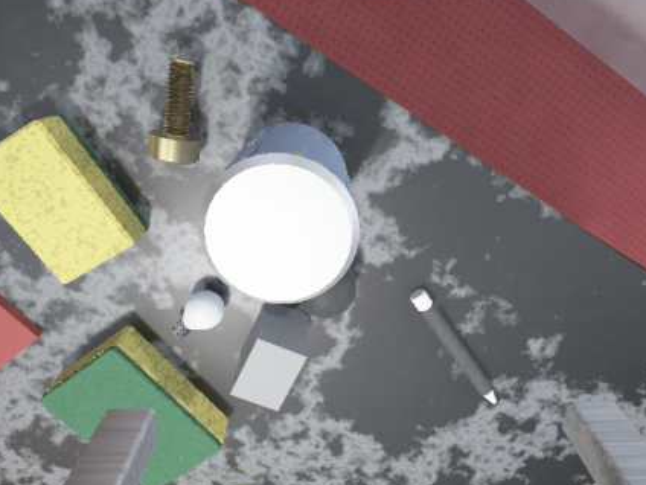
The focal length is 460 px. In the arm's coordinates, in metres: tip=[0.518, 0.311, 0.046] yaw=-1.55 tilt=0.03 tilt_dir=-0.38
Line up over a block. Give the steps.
Block: pixel (271, 356)
Going straight down, the gripper lands at: (343, 262)
Gap right in the picture ≈ -0.043 m
Gap up in the picture ≈ -0.092 m
Picture right, in the arm's axes = (cos(yaw), sin(yaw)) = (cos(-1.55), sin(-1.55)) = (0.021, -1.000)
Picture up, in the arm's axes = (-sin(yaw), cos(yaw)) = (1.000, 0.021)
Move = gap right * picture right + gap up * picture up = -0.043 * (0.021, -1.000) + (-0.092) * (1.000, 0.021) = (-0.093, 0.041) m
New position = tip + move = (0.518, 0.311) + (-0.093, 0.041) = (0.425, 0.352) m
Distance to move = sqrt((-0.093)^2 + 0.041^2) = 0.102 m
Lined up already (within 0.02 m)? 0.102 >= 0.02, so no
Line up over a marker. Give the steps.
Marker: pixel (453, 343)
Going straight down, the gripper lands at: (343, 262)
Gap right in the picture ≈ 0.090 m
Gap up in the picture ≈ -0.114 m
Picture right, in the arm's axes = (cos(yaw), sin(yaw)) = (cos(-1.55), sin(-1.55)) = (0.021, -1.000)
Picture up, in the arm's axes = (-sin(yaw), cos(yaw)) = (1.000, 0.021)
Move = gap right * picture right + gap up * picture up = 0.090 * (0.021, -1.000) + (-0.114) * (1.000, 0.021) = (-0.112, -0.092) m
New position = tip + move = (0.518, 0.311) + (-0.112, -0.092) = (0.406, 0.219) m
Distance to move = sqrt((-0.112)^2 + (-0.092)^2) = 0.145 m
Lined up already (within 0.02 m)? 0.145 >= 0.02, so no
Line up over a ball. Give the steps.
Ball: pixel (332, 298)
Going straight down, the gripper lands at: (343, 262)
Gap right in the picture ≈ -0.003 m
Gap up in the picture ≈ -0.056 m
Picture right, in the arm's axes = (cos(yaw), sin(yaw)) = (cos(-1.55), sin(-1.55)) = (0.021, -1.000)
Picture up, in the arm's axes = (-sin(yaw), cos(yaw)) = (1.000, 0.021)
Move = gap right * picture right + gap up * picture up = -0.003 * (0.021, -1.000) + (-0.056) * (1.000, 0.021) = (-0.056, 0.002) m
New position = tip + move = (0.518, 0.311) + (-0.056, 0.002) = (0.462, 0.313) m
Distance to move = sqrt((-0.056)^2 + 0.002^2) = 0.056 m
Lined up already (within 0.02 m)? 0.056 >= 0.02, so no
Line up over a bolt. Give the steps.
Bolt: pixel (177, 119)
Going straight down, the gripper lands at: (343, 262)
Gap right in the picture ≈ -0.095 m
Gap up in the picture ≈ 0.054 m
Picture right, in the arm's axes = (cos(yaw), sin(yaw)) = (cos(-1.55), sin(-1.55)) = (0.021, -1.000)
Picture up, in the arm's axes = (-sin(yaw), cos(yaw)) = (1.000, 0.021)
Move = gap right * picture right + gap up * picture up = -0.095 * (0.021, -1.000) + 0.054 * (1.000, 0.021) = (0.052, 0.096) m
New position = tip + move = (0.518, 0.311) + (0.052, 0.096) = (0.570, 0.407) m
Distance to move = sqrt(0.052^2 + 0.096^2) = 0.109 m
Lined up already (within 0.02 m)? 0.109 >= 0.02, so no
